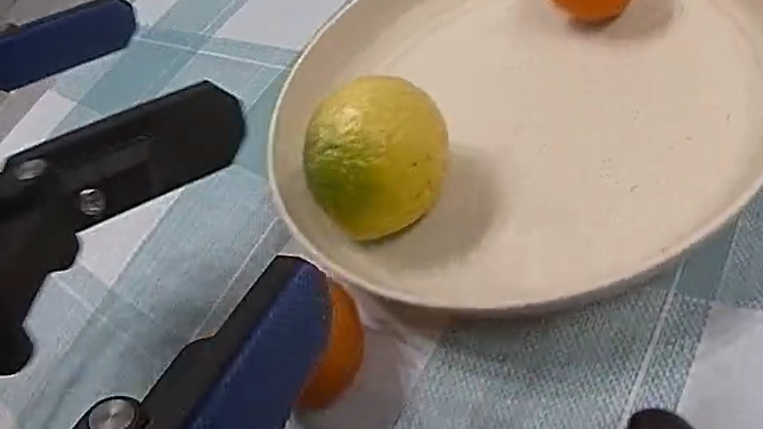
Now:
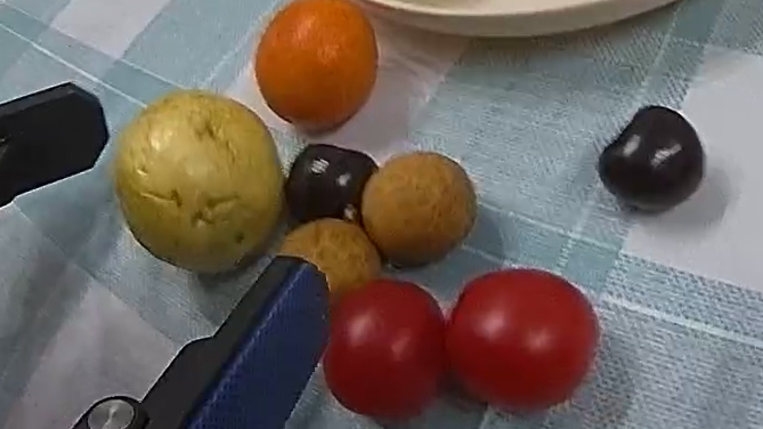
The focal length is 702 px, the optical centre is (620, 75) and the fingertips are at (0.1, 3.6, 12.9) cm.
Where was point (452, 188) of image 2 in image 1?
out of view
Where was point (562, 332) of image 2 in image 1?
out of view
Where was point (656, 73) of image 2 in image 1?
[659, 342]
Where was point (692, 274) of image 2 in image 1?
out of view
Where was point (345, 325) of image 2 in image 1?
out of view
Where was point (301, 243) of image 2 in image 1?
out of view
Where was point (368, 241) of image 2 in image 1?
out of view
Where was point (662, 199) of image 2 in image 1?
out of view
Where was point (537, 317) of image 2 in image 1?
out of view
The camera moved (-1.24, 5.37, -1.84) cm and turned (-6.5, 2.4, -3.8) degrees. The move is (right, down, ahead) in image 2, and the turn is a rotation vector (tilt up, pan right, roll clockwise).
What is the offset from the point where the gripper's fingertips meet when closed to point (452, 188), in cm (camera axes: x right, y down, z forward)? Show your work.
Match in image 1: out of view, so can't triangulate
Depth ≈ 16.2 cm
Right of the camera ≈ -4.0 cm
Down from the camera ≈ 2.7 cm
Offset = (right, down, depth) − fingertips = (-4.0, 2.7, 16.2) − (0.1, 3.6, 12.9) = (-4.1, -0.9, 3.3) cm
Between the fingers? no
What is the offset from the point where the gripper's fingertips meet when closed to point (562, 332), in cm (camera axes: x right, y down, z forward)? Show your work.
Match in image 1: out of view, so can't triangulate
Depth ≈ 13.3 cm
Right of the camera ≈ -1.1 cm
Down from the camera ≈ 5.1 cm
Offset = (right, down, depth) − fingertips = (-1.1, 5.1, 13.3) − (0.1, 3.6, 12.9) = (-1.2, 1.5, 0.4) cm
Between the fingers? maybe
